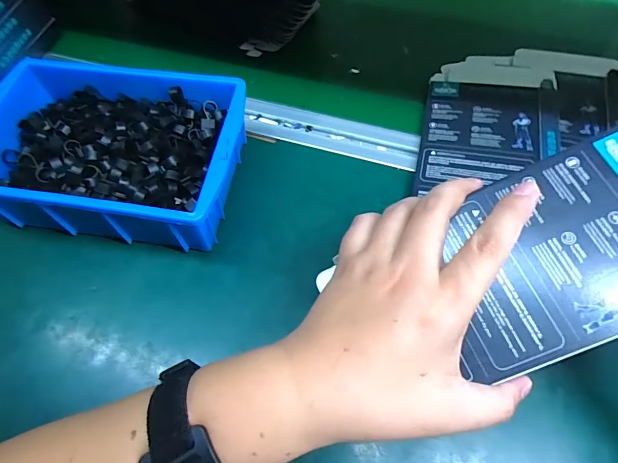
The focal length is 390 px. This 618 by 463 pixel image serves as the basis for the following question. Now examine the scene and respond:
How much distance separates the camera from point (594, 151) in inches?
8.81

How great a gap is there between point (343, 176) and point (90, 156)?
0.206m

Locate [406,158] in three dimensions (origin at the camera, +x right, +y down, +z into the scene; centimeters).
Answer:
(8.6, -6.4, 35.2)

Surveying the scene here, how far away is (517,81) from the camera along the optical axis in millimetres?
382

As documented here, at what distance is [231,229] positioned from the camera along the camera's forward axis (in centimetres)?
32.1

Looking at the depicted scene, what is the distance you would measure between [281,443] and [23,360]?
0.209 m

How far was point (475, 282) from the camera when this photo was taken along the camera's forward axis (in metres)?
0.181

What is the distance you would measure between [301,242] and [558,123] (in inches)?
9.73

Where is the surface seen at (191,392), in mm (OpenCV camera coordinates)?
(-58, 79, 190)

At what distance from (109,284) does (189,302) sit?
0.065 metres

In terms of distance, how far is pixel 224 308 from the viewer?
0.290 metres

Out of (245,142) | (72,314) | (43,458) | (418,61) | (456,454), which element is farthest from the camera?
(418,61)

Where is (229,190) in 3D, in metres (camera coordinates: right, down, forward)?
(-0.069, -0.036, 0.336)

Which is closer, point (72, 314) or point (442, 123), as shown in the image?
point (72, 314)

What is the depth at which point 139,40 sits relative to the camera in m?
0.445

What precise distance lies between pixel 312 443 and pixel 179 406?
66 mm

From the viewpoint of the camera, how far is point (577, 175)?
0.726 feet

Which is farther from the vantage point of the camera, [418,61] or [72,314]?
[418,61]

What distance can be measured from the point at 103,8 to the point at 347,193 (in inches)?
15.49

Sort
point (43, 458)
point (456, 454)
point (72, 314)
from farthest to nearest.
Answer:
point (72, 314) → point (456, 454) → point (43, 458)

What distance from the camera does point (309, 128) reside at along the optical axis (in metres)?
0.380

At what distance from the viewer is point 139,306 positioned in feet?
0.958

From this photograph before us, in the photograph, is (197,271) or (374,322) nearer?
(374,322)
